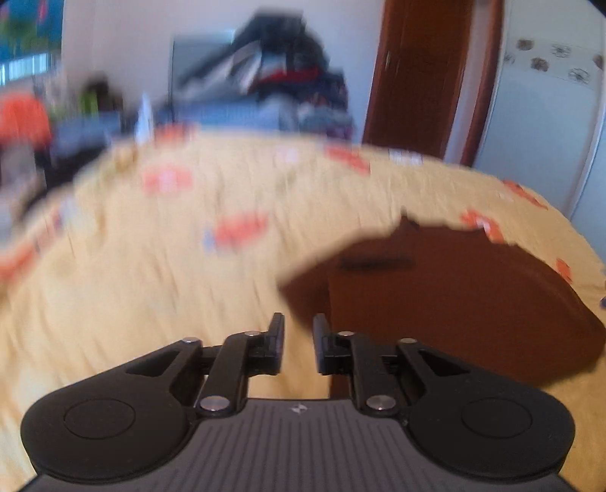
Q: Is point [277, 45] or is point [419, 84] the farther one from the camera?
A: point [419, 84]
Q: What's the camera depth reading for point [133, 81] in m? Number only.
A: 1.96
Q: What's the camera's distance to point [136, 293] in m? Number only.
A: 0.24
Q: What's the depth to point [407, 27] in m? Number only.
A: 1.76
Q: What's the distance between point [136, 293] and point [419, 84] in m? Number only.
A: 2.75
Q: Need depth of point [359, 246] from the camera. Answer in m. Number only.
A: 0.34
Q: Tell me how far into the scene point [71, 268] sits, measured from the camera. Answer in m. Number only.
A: 0.25
